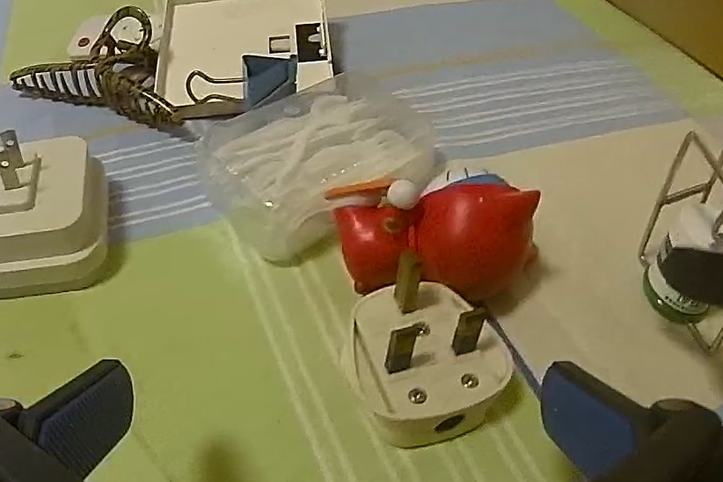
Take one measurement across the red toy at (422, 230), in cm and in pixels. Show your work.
Real size ≈ 6.5 cm
Endpoints: (336, 224), (531, 239)
Size in the image = √((531 - 336)² + (239 - 224)²) = 196 px
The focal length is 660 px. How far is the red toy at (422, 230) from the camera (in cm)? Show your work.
Distance = focal length · real size / size in the image = 660 · 6.5 / 196 = 21.9 cm
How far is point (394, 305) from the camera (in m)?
0.205
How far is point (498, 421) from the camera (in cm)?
19.5
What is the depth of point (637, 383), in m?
0.201
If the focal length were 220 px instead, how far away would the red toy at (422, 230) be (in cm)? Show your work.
Distance = focal length · real size / size in the image = 220 · 6.5 / 196 = 7.3 cm
